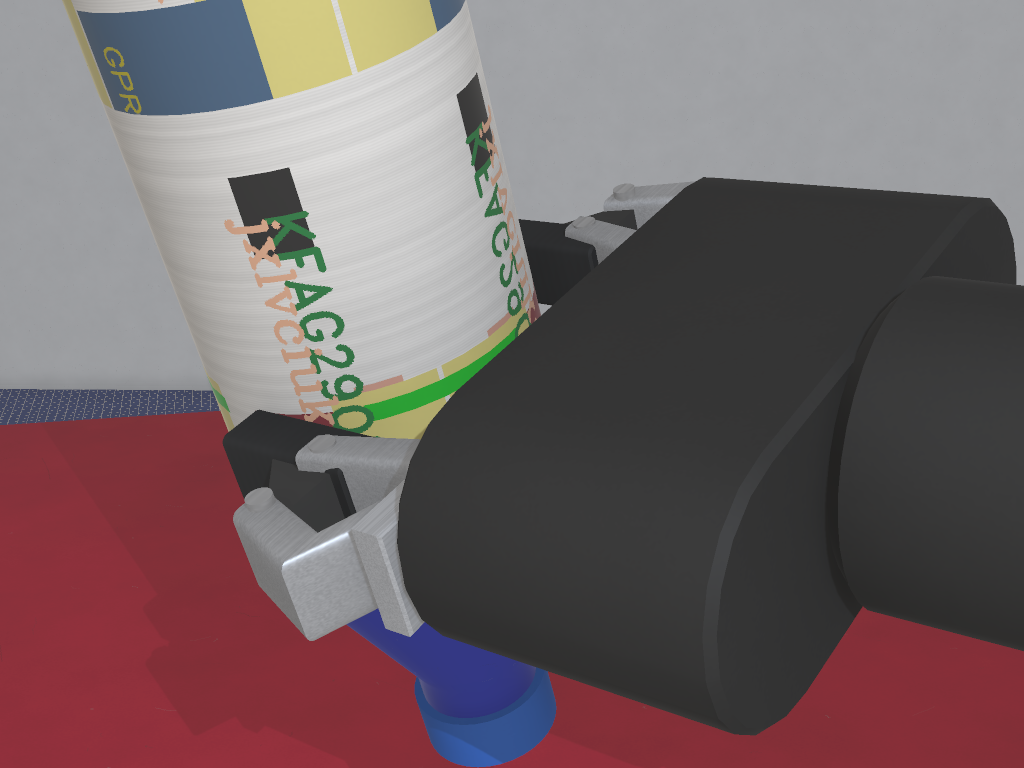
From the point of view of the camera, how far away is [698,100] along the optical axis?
2.98 m

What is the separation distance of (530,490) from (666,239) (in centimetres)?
6.4

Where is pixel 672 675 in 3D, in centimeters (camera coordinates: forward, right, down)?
(17.9, 2.0, 3.7)

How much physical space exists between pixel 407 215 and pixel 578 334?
0.04m

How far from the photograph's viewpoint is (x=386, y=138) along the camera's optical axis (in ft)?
0.72

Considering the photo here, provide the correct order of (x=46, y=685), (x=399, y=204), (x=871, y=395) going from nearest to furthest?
(x=871, y=395), (x=399, y=204), (x=46, y=685)

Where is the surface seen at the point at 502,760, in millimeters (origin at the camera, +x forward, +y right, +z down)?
(308, -2, 83)

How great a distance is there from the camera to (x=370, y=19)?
0.697 ft

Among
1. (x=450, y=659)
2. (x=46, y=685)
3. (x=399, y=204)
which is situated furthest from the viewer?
(x=46, y=685)

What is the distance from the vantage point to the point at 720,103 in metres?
2.98

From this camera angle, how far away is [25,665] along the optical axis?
543 millimetres

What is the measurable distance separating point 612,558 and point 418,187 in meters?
0.08

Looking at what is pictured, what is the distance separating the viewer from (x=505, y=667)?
0.30 m

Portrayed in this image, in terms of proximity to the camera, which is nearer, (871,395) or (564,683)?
(871,395)

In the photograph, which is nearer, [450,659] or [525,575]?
[525,575]

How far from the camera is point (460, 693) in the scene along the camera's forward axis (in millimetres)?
300

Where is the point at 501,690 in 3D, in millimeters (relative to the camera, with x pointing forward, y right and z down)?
(302, -2, 66)

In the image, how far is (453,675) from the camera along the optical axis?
0.958 feet

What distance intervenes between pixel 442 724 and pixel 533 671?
23mm

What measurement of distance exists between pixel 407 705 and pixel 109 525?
0.22 meters

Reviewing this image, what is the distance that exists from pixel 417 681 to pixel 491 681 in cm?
2.6

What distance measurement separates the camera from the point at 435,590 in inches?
7.91

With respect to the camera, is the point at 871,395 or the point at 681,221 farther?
the point at 681,221
